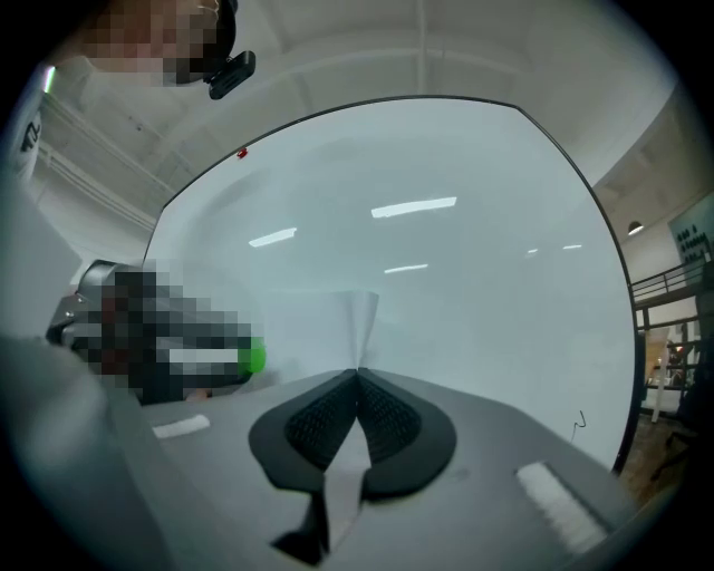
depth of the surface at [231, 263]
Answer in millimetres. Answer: 206 mm.
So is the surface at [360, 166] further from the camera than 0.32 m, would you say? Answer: No.
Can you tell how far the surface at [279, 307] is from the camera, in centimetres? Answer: 17.4 cm.
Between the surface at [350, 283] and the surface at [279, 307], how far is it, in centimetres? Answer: 8.4 cm.
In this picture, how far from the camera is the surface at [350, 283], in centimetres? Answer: 16.5 cm.
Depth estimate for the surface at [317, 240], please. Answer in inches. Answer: 7.3 in.
